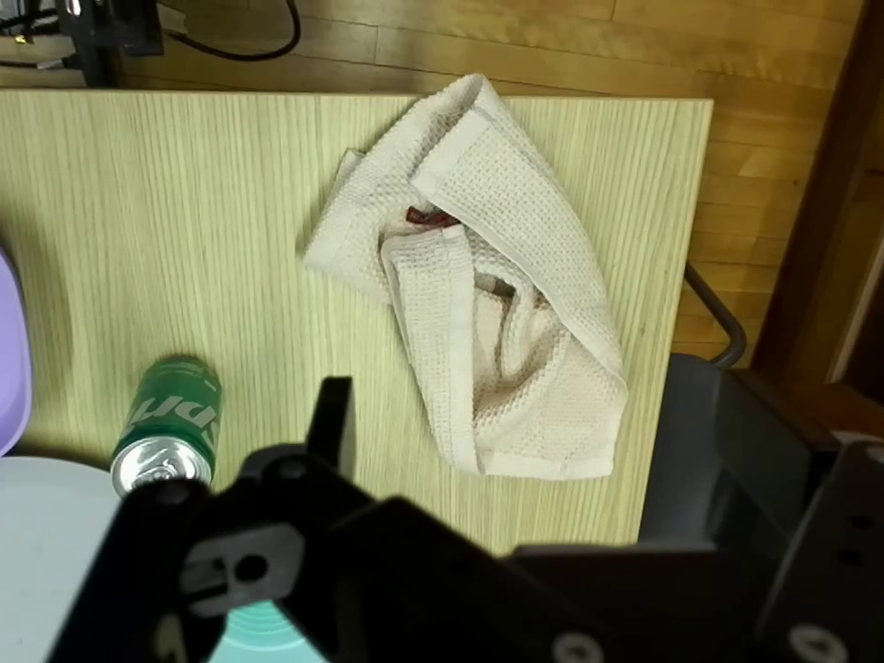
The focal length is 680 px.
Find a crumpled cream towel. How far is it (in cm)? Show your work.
Position in the image: (541, 212)
Endpoints: (409, 361), (586, 235)
Apparent span = sqrt((586 - 409)^2 + (361 - 235)^2) = 217 px
True span: about 15.6 cm
Distance from the camera = focal length * true span / apparent span = 680 * 15.6 / 217 = 48.9 cm
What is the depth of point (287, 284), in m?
0.463
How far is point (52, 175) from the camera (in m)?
0.408
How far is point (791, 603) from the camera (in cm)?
7.5
